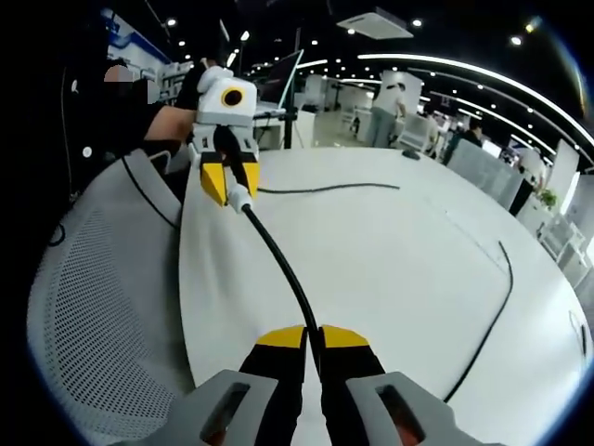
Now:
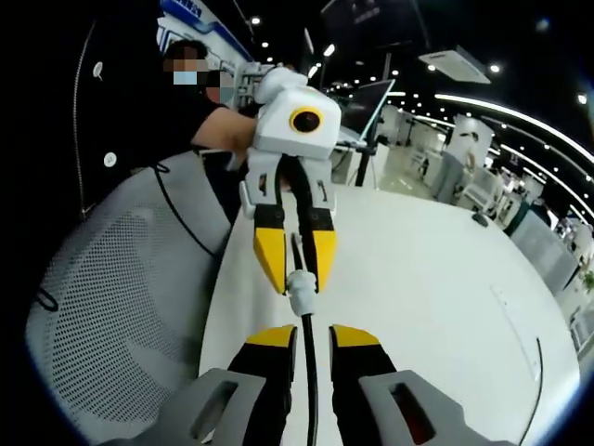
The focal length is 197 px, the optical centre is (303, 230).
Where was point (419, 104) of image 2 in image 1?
[342, 68]
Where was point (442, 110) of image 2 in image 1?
[367, 69]
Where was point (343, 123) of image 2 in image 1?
[264, 98]
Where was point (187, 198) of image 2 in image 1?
[144, 184]
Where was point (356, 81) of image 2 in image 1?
[276, 58]
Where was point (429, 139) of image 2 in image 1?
[357, 99]
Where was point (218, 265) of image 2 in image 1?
[178, 236]
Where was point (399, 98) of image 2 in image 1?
[321, 65]
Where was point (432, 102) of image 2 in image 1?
[355, 64]
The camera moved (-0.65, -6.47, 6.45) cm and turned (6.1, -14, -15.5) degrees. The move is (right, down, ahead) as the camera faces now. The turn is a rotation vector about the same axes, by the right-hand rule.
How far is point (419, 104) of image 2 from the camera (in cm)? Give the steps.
Match in image 1: (342, 68)
Lens distortion: too large to triangulate
Estimated depth ≈ 411.9 cm
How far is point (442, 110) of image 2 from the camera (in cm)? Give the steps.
Match in image 1: (367, 69)
Lens distortion: too large to triangulate
Estimated depth ≈ 372.4 cm
